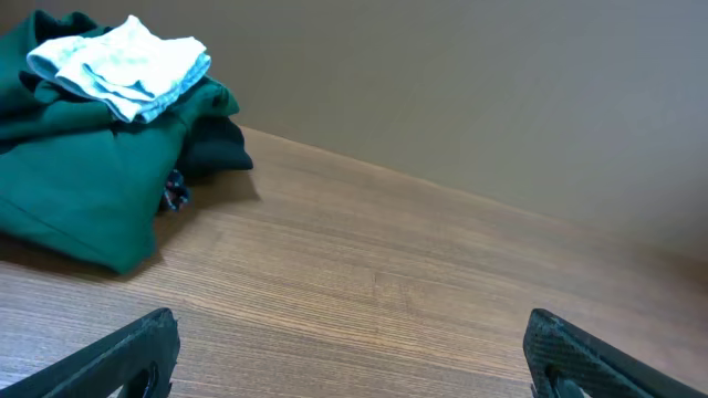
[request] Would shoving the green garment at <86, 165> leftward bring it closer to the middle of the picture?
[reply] No.
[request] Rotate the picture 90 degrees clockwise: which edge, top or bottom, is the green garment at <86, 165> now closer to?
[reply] Top.
